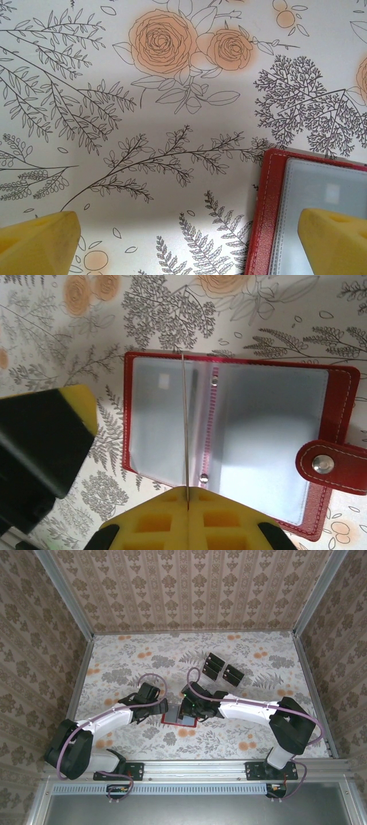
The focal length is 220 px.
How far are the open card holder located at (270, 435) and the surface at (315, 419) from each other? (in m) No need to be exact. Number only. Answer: 0.03
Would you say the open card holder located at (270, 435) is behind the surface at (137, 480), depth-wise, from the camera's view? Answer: No.
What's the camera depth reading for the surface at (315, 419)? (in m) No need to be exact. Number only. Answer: 0.13
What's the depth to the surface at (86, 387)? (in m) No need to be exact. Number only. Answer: 0.15
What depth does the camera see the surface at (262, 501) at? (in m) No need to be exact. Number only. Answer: 0.15
